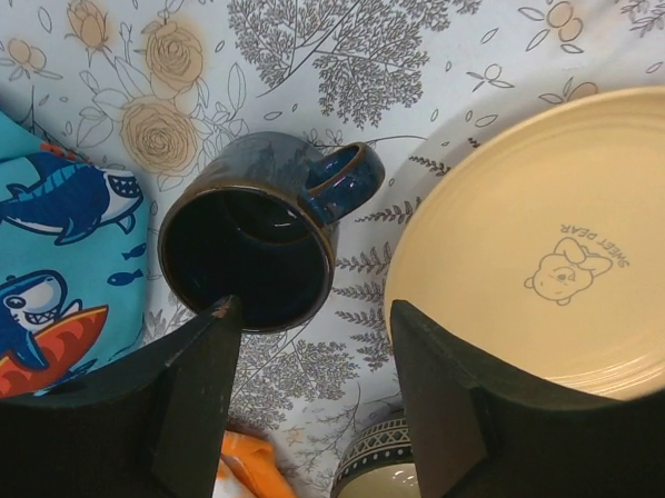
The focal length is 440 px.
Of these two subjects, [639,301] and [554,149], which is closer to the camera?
[554,149]

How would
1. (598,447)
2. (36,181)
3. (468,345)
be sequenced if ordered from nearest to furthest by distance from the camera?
(598,447), (468,345), (36,181)

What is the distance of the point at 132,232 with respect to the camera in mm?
221

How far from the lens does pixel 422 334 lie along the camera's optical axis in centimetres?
10.8

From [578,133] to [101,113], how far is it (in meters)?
0.223

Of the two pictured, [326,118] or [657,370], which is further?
[657,370]

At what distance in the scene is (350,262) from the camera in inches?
9.65

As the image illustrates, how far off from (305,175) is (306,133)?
0.055 meters

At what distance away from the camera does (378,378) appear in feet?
0.950

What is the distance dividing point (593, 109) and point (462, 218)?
0.070 meters

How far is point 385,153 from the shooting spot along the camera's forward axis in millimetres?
212

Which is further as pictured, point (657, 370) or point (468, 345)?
point (657, 370)

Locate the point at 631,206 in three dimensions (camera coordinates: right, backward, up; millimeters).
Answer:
(144, -213, 21)

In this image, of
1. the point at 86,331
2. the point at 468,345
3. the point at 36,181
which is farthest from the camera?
the point at 86,331

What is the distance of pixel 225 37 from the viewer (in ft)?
0.624

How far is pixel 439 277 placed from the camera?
9.15 inches

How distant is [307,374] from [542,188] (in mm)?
181

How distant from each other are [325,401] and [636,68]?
0.256 meters

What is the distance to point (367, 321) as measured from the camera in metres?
0.266

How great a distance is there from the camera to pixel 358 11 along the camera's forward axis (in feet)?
0.599

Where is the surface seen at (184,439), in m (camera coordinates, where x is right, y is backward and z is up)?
(-0.030, -0.085, -0.038)

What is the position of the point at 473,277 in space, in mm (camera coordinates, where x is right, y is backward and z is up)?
(75, -236, -15)

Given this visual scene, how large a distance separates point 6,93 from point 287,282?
0.169 metres
